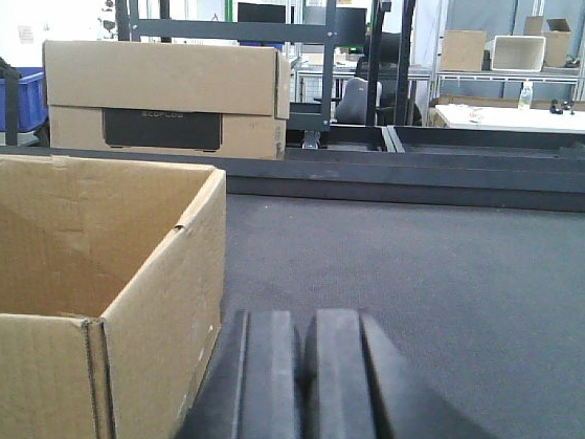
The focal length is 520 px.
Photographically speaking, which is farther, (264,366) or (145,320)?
(145,320)

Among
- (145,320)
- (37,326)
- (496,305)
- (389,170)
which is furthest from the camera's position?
(389,170)

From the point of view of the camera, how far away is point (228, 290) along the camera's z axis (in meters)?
0.69

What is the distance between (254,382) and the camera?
3.32 inches

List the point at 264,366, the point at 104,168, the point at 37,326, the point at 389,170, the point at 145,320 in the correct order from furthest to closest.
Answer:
the point at 389,170 > the point at 104,168 > the point at 145,320 > the point at 37,326 > the point at 264,366

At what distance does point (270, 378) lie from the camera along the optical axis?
0.09 meters

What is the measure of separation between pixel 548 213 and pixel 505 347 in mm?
518

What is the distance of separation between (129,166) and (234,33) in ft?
4.33

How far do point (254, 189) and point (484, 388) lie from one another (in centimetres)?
64.0

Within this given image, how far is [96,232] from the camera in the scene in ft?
1.95

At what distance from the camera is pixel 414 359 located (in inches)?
22.29

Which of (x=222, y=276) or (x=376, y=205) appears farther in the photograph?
(x=376, y=205)

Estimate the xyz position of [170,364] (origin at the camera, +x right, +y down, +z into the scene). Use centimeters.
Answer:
(-9.0, 10.6, 38.6)

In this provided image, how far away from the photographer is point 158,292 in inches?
13.43

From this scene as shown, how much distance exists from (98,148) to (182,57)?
28.5 centimetres

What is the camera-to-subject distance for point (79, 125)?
1.11 metres

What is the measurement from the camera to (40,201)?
58.3 cm

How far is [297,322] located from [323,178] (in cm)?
46.4

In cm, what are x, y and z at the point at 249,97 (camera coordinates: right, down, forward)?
(-8.4, -23.8, 100.9)

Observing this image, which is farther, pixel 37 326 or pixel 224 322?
pixel 224 322

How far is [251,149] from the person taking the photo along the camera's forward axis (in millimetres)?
1052

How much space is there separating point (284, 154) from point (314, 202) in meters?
0.21

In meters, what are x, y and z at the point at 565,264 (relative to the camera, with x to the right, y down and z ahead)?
(0.419, 0.069, 0.802)
